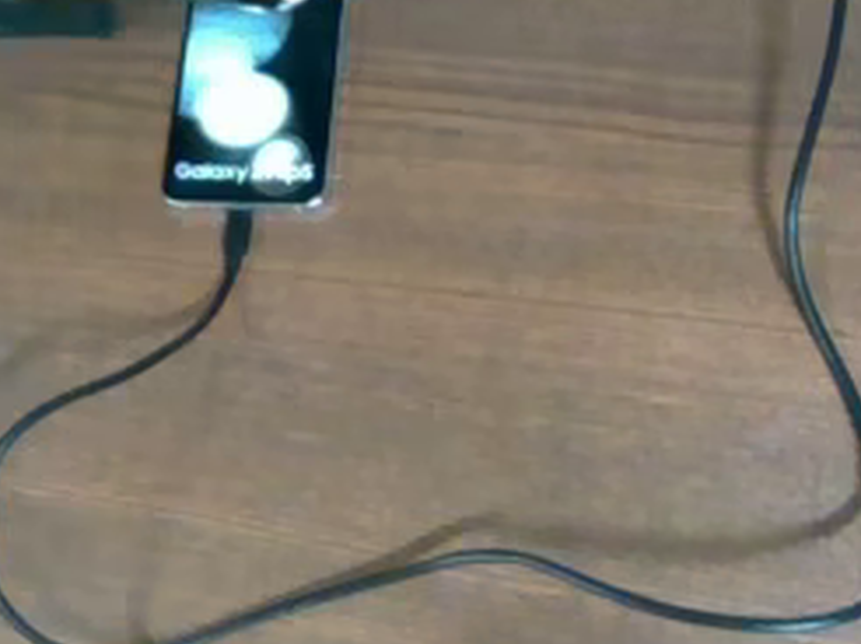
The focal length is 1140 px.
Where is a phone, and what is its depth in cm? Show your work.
Position in the image: (260, 75)
Opposite edges: (187, 27), (343, 43)
Size in the image = sqrt((343 - 187)**2 + (43 - 27)**2) = 157 px
Actual size ~ 7.2 cm
Depth = focal length * actual size / size in the image = 1140 * 7.2 / 157 = 52.3 cm
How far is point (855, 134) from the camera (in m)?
0.431
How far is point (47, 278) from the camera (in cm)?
49.0
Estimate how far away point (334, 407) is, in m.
0.444
